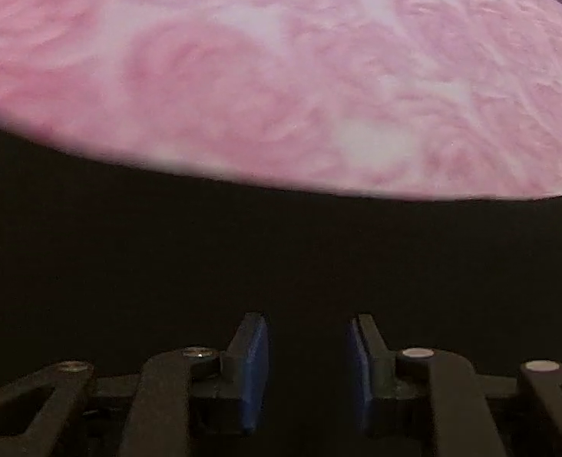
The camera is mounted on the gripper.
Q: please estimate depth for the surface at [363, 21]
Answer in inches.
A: Depth: 16.6 inches.
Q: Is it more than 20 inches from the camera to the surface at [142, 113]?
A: nope
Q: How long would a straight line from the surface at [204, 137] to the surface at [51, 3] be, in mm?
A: Close to 127 millimetres.
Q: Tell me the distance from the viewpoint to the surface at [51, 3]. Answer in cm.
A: Its depth is about 28.8 centimetres.
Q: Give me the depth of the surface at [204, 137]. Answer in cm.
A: About 27.1 centimetres.
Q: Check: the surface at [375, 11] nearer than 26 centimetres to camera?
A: nope
